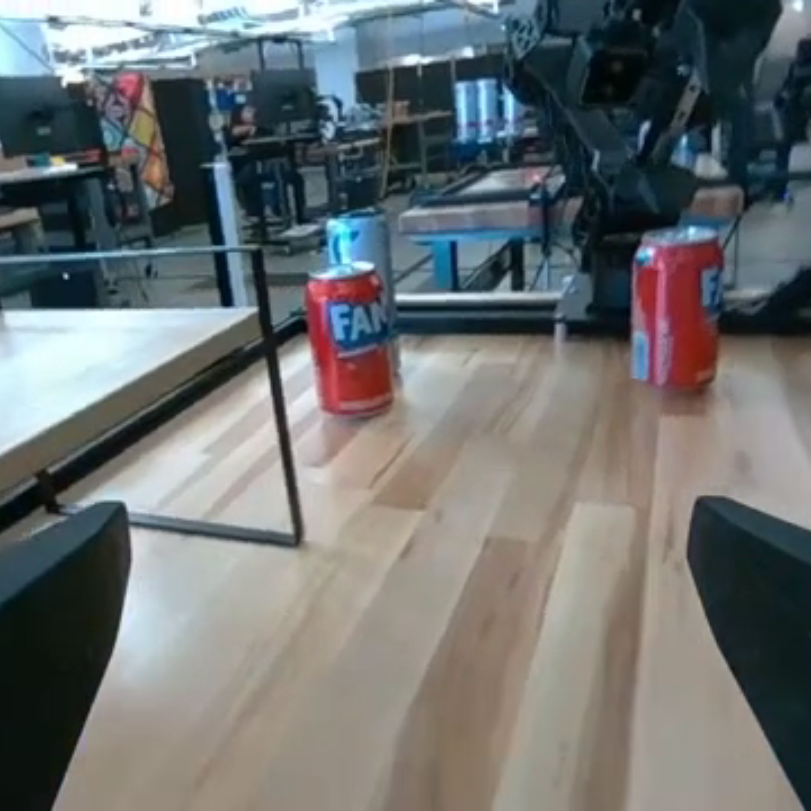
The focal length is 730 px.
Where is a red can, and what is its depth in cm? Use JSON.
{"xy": [350, 327], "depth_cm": 58.3}
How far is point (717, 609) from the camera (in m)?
0.098
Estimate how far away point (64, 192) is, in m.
4.455
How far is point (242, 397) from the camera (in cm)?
70.7
